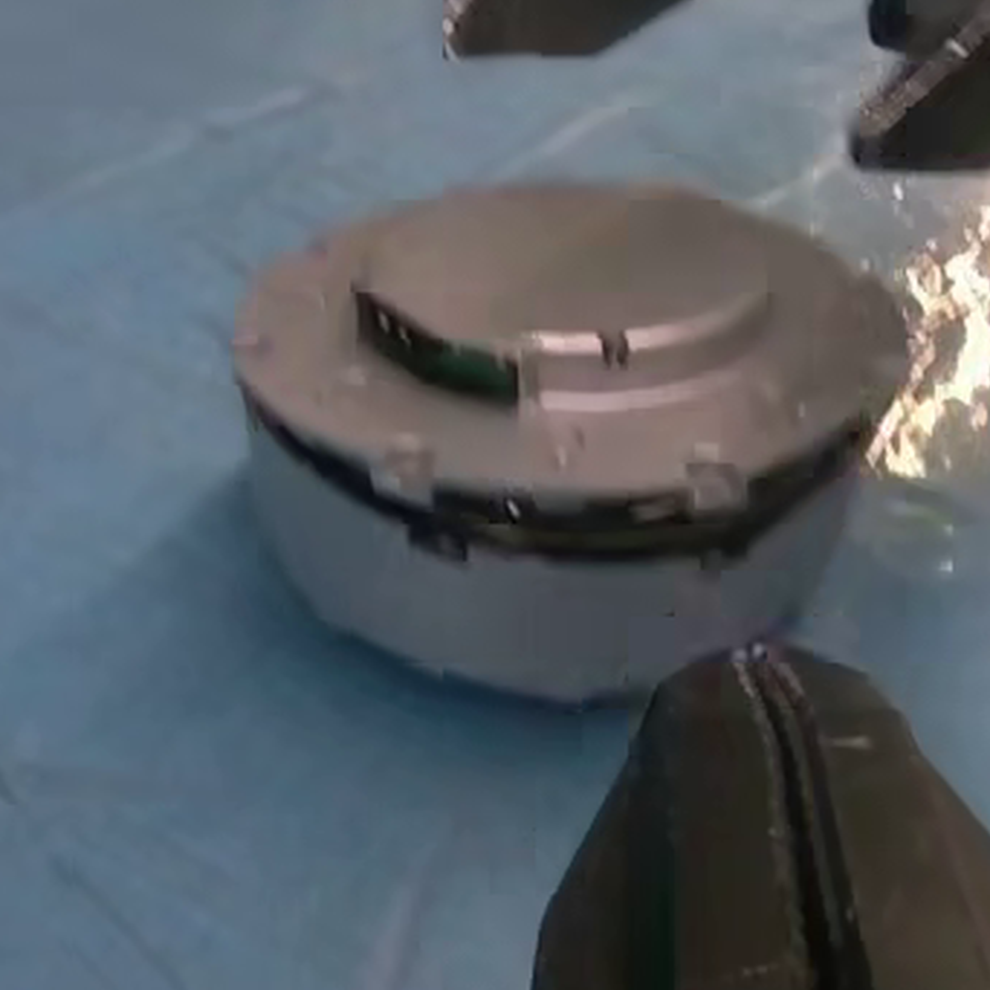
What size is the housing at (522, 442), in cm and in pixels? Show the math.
Physical size ~ 8.0 cm
Edge pixels: (250, 442), (866, 442)
Apparent size = 866 - 250 = 616 px
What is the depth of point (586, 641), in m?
0.147
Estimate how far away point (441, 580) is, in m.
0.140
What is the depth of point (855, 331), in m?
0.160
